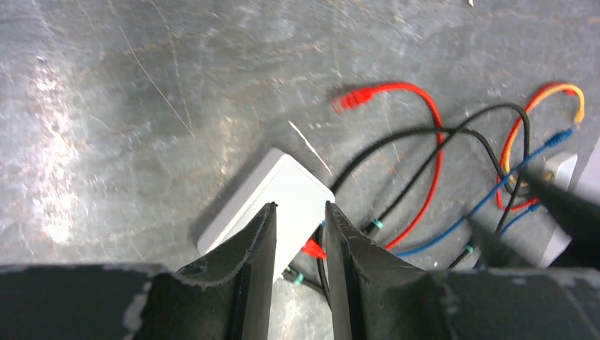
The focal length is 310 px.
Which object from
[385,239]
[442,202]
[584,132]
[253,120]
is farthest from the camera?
[584,132]

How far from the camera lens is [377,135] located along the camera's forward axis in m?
0.299

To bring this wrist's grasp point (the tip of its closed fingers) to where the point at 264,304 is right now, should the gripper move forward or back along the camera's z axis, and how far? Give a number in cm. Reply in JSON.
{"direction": "back", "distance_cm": 5.4}

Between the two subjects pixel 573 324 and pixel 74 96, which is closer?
pixel 573 324

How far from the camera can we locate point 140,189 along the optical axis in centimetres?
20.2

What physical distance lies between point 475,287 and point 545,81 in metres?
0.546

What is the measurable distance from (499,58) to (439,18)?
0.420 ft

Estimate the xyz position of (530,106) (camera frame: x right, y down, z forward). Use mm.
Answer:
(320, -92, 431)

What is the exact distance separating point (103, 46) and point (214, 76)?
0.203ft

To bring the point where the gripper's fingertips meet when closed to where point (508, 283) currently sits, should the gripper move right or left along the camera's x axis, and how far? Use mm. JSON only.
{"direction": "right", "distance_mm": 24}

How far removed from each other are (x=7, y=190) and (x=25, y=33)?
84 mm

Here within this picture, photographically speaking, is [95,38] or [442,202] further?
[442,202]

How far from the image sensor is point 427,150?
349 mm

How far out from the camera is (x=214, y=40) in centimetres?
19.5

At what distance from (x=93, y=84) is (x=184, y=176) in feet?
0.250

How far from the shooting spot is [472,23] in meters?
0.316

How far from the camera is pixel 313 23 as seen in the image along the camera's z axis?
0.225 m

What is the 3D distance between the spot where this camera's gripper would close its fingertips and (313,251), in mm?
147

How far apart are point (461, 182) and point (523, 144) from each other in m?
0.148

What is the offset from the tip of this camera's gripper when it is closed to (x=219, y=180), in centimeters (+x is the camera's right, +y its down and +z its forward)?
(-6.2, -1.1, 8.0)

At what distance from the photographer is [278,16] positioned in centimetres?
21.1

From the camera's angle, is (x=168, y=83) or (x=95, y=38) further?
(x=168, y=83)

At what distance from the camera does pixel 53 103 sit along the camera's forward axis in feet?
0.538

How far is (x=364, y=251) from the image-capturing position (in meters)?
0.087

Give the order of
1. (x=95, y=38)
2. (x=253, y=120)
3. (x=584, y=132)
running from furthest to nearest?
(x=584, y=132) → (x=253, y=120) → (x=95, y=38)

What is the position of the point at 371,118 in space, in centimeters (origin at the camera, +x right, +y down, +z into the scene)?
(6.2, -4.9, 28.8)

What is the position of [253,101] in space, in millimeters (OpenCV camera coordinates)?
(-37, -51, 222)
